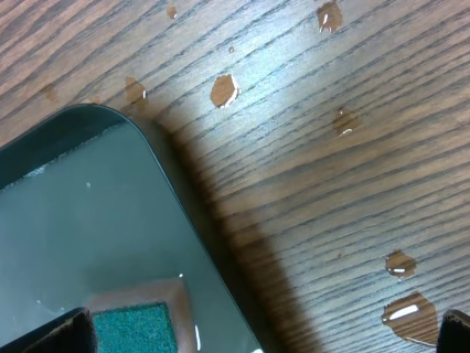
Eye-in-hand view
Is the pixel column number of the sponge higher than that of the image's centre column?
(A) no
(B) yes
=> (A) no
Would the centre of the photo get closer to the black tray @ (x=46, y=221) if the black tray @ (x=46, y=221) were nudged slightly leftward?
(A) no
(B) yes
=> (A) no
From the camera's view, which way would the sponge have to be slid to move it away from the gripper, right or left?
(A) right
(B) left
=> (B) left
